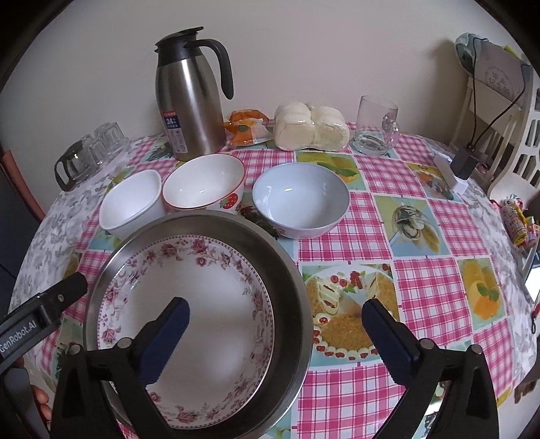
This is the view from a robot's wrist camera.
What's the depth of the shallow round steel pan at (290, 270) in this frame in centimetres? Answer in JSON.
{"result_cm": 16.5}

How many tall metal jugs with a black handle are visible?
There is one tall metal jug with a black handle.

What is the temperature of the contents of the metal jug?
The photo cannot show that.

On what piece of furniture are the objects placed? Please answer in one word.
Table.

